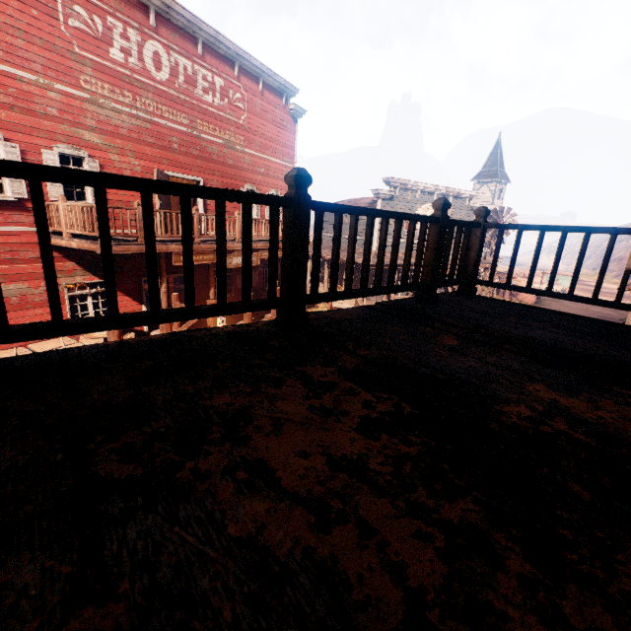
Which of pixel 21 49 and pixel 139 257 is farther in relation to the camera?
pixel 139 257

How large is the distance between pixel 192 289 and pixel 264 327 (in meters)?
0.66

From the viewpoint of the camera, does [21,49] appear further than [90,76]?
No

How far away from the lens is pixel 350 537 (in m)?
0.79

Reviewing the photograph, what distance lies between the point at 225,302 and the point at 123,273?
11710 mm

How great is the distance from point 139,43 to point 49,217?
22.0ft

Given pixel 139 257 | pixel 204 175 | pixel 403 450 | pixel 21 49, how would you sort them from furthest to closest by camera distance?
pixel 204 175, pixel 139 257, pixel 21 49, pixel 403 450

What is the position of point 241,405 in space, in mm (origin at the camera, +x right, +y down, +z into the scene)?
(-312, 378, 1323)

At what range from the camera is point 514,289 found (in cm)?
378

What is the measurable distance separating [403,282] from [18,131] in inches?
448

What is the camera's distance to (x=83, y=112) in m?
9.70

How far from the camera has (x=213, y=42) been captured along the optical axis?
12.8 m

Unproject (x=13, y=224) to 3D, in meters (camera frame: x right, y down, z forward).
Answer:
(-8.45, -2.55, 8.82)

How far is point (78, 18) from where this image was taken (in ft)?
30.1

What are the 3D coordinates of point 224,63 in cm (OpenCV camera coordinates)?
(-393, -1087, 1361)

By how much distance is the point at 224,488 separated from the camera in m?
0.91

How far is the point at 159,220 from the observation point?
11250 millimetres

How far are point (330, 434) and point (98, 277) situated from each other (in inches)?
492

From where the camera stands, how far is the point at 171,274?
1322 cm

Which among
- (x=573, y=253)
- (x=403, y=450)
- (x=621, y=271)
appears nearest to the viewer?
(x=403, y=450)

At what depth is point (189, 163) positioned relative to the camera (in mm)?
13086

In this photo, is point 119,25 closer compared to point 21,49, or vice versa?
point 21,49

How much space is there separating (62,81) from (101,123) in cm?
126
